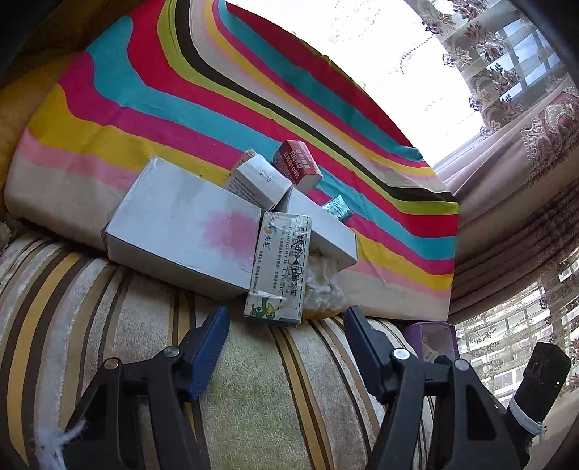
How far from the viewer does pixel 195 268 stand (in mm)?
110

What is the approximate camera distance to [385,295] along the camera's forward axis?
0.286m

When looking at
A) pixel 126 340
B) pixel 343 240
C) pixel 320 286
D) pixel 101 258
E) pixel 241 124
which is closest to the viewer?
pixel 126 340

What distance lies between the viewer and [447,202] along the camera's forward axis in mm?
526

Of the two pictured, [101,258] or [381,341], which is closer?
[381,341]

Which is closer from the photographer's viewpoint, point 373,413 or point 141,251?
point 141,251

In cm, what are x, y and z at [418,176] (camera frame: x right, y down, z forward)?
(42.8, -23.5, 60.1)

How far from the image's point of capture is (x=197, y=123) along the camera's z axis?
21.1cm

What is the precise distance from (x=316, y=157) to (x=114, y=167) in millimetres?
300

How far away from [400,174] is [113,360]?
0.734 metres

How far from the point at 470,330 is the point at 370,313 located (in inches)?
46.20

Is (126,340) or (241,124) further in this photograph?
(241,124)

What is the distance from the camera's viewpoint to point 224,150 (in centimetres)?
21.7

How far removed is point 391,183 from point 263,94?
42.5 cm

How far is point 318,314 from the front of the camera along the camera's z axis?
0.162 metres

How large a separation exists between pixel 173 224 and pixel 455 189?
75.5 centimetres

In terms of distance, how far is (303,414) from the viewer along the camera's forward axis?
0.099 m

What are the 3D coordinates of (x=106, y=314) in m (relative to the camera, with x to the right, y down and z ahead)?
(-0.089, 0.032, 0.081)

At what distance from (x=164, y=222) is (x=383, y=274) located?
0.293m

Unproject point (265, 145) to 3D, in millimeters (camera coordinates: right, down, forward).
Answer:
(-26, -138, 271)

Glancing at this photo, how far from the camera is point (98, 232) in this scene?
0.356 ft

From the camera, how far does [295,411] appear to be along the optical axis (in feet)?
0.323

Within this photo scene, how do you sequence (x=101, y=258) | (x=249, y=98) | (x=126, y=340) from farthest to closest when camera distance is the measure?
(x=249, y=98), (x=101, y=258), (x=126, y=340)
